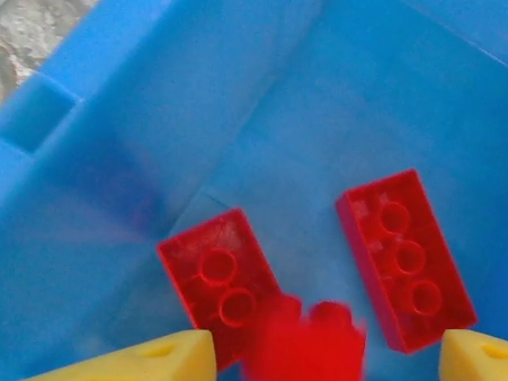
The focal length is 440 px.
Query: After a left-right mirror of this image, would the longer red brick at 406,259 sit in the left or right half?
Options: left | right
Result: left
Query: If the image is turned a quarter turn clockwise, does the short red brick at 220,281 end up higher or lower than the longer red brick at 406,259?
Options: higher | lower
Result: higher
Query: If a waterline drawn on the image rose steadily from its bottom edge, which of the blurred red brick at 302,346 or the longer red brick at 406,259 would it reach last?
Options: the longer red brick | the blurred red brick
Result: the longer red brick
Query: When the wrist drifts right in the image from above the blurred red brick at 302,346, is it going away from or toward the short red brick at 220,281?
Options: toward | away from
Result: away from
